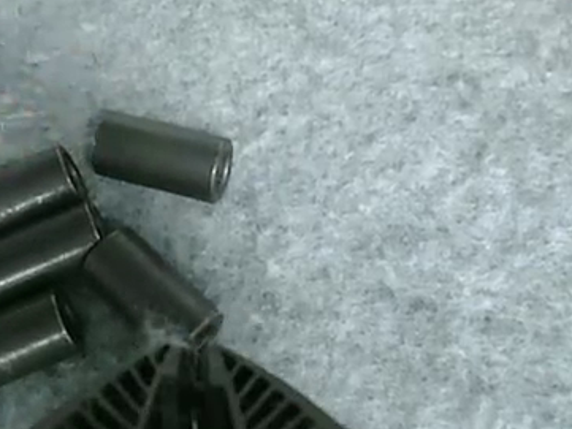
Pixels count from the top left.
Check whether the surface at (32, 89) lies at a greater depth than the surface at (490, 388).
yep

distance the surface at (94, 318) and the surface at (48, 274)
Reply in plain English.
They're about 17mm apart.

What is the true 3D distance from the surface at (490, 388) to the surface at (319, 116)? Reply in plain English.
Close to 83mm.

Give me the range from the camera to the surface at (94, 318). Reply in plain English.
About 182mm.

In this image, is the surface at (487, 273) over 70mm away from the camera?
yep

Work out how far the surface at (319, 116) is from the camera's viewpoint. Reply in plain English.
Roughly 198mm from the viewpoint.

